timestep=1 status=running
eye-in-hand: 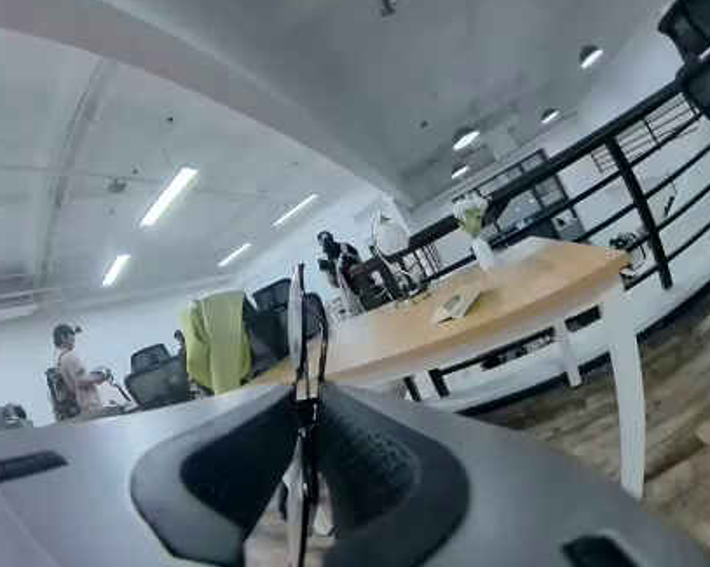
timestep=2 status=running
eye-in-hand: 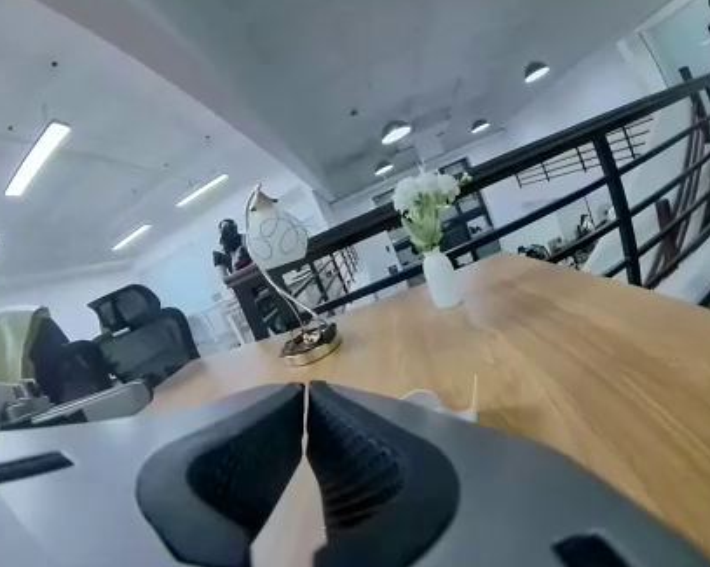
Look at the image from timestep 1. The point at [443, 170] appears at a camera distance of 6.15 meters.
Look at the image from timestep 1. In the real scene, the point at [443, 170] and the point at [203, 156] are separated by 5.42 meters, point to point.
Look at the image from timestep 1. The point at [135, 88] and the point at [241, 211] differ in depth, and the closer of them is the point at [135, 88].
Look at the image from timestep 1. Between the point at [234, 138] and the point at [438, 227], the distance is 3.64 meters.
